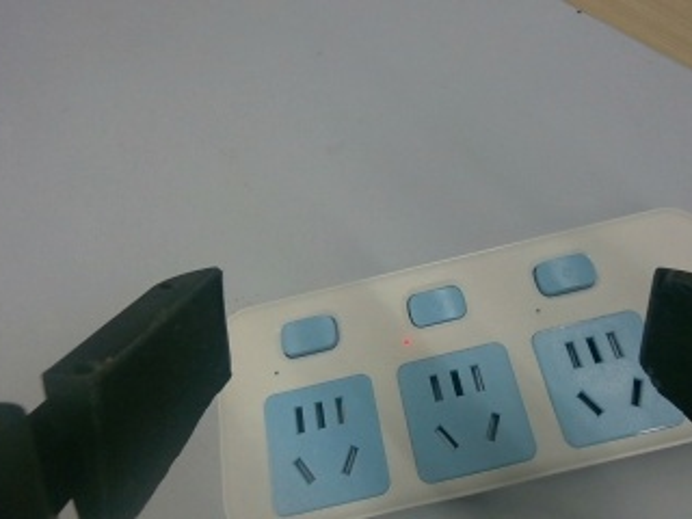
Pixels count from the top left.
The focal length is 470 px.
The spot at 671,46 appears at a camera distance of 22.5cm.
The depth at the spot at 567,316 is 13.7cm.
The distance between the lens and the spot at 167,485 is 17.2cm.
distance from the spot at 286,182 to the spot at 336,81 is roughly 6.3cm
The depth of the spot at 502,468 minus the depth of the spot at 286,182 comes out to -9.3cm.
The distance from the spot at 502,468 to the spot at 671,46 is 23.1cm.
